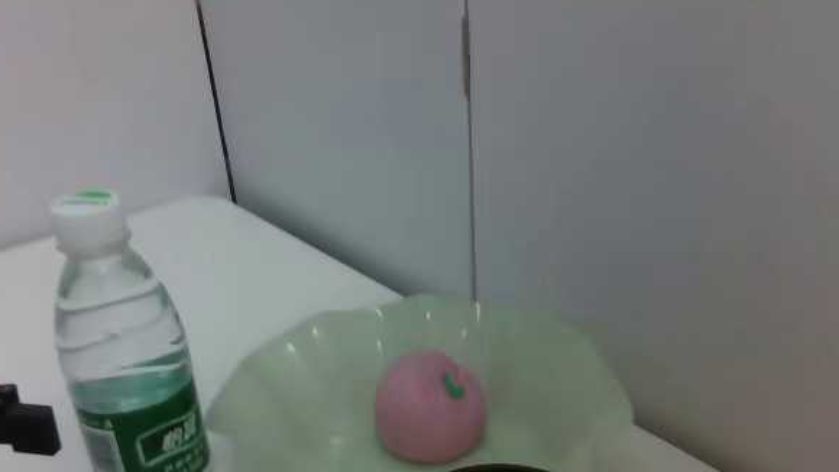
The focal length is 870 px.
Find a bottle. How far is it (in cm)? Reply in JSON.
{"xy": [123, 354], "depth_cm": 41.1}
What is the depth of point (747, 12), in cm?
38.2
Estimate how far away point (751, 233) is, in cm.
41.8
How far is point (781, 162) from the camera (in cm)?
39.2
